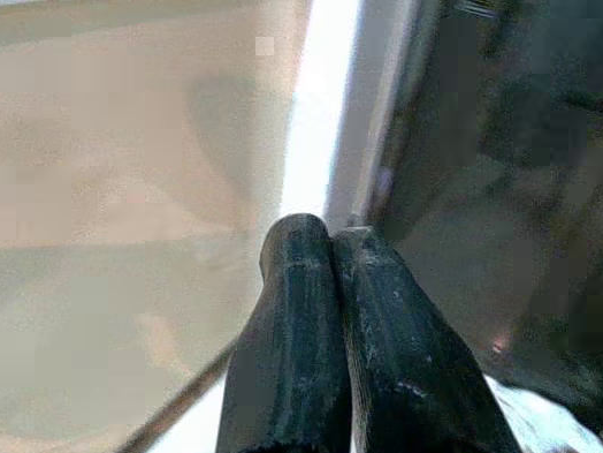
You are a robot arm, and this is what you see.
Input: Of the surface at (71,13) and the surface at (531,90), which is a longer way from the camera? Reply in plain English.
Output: Of the surface at (71,13) and the surface at (531,90), the more remote from the camera is the surface at (531,90).
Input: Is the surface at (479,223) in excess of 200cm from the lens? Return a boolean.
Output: false
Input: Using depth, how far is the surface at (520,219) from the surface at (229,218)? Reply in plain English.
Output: The actual distance between the surface at (520,219) and the surface at (229,218) is close to 55.7cm.
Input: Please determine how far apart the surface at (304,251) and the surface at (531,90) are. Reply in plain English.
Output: The 3D distance between the surface at (304,251) and the surface at (531,90) comes to 86.9cm.
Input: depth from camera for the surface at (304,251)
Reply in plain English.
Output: The range from the camera to the surface at (304,251) is 7.8cm.
